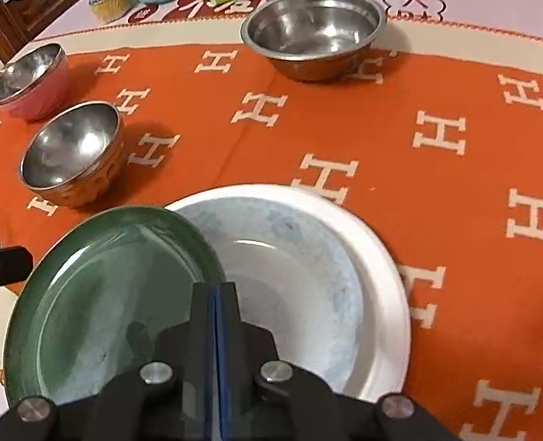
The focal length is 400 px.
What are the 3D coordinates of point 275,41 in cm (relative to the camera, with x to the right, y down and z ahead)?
(1.0, -19.9, 40.9)

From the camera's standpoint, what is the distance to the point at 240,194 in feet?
0.97

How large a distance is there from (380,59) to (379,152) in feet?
0.44

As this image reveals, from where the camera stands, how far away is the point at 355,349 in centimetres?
20.5

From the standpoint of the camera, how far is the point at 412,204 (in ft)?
0.92

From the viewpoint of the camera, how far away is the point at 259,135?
13.77 inches

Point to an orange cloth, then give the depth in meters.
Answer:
(498,159), 0.285 meters

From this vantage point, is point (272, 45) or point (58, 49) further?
point (58, 49)

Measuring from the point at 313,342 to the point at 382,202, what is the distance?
118 mm

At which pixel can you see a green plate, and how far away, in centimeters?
(106, 288), 19.7 centimeters

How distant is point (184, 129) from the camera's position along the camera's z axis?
1.234 ft

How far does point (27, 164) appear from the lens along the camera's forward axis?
31.9cm

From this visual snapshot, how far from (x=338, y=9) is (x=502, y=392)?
40.4 cm

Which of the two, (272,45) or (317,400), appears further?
(272,45)

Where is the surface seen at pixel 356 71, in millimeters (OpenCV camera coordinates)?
(91, -151, 378)

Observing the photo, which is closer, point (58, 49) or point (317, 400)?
point (317, 400)

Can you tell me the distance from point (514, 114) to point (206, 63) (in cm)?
34.7

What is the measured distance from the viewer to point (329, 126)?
1.119ft

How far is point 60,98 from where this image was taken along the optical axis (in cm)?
44.7
